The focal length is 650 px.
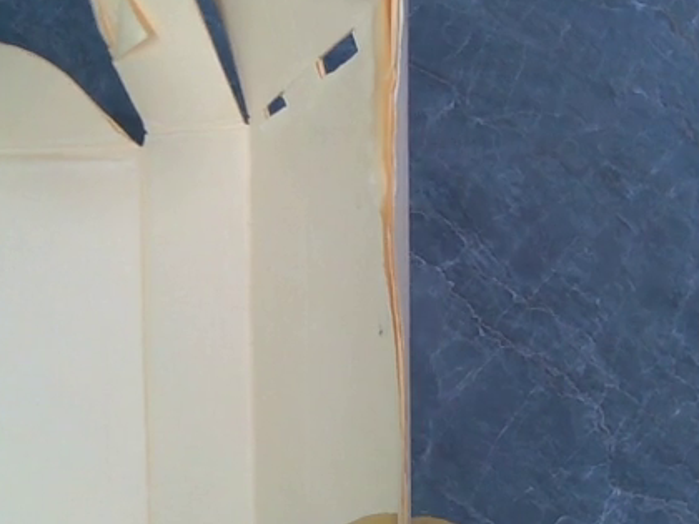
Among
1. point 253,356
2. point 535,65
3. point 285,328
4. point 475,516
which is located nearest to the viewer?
point 285,328

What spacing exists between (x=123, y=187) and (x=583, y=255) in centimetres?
17.5

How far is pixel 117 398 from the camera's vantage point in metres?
0.222

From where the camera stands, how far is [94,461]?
0.724 ft

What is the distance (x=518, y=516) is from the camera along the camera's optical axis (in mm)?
244

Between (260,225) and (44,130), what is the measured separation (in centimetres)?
7.8

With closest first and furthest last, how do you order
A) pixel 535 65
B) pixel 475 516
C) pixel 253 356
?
1. pixel 253 356
2. pixel 475 516
3. pixel 535 65

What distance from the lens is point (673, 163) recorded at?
0.878 feet

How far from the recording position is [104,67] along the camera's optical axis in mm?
256

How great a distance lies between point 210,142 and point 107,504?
0.125 meters

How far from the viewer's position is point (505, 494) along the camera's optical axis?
0.802 ft

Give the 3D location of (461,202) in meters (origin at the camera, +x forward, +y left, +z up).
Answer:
(0.259, -0.045, 0.024)

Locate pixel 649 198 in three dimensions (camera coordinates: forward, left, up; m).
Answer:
(0.265, -0.126, 0.027)

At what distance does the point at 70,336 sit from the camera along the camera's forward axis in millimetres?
224

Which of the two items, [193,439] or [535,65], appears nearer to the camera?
[193,439]

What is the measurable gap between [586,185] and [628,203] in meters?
0.020

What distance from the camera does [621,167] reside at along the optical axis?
266mm

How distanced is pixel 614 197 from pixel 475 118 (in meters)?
0.067

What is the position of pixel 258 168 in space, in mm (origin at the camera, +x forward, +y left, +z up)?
(206, 27, 28)

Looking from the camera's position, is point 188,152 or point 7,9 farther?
point 7,9

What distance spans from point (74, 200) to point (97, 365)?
5.5 cm

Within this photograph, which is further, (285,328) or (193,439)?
(193,439)

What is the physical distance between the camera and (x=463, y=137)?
10.33 inches
